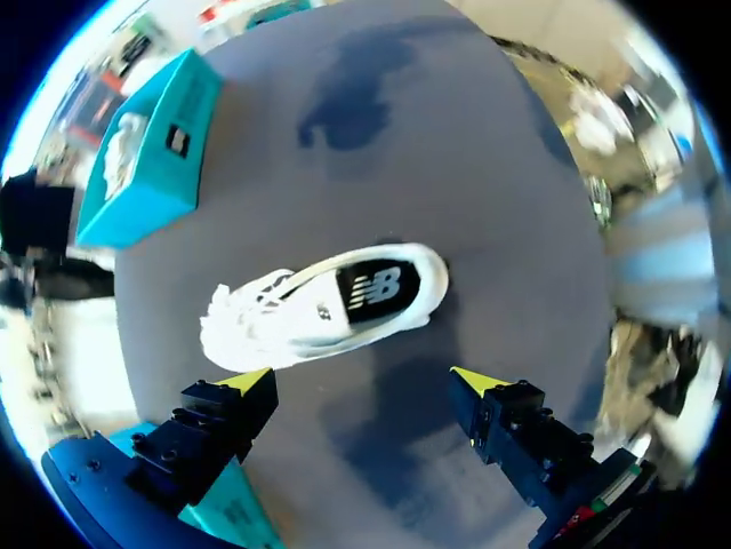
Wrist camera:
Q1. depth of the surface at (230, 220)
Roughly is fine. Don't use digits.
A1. Thirty-one centimetres.

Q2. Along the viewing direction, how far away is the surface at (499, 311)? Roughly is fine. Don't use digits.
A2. Twenty-six centimetres.

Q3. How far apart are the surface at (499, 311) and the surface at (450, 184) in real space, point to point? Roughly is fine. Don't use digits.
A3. Seventeen centimetres.

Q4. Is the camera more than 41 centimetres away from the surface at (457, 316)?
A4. Nope.

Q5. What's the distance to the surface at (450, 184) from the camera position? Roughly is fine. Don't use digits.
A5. Twenty-eight centimetres.

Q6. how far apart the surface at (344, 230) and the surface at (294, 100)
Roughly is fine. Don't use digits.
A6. Twenty-six centimetres.

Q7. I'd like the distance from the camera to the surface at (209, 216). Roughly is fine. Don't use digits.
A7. Thirty-one centimetres.

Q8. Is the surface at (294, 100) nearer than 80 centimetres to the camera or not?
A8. Yep.

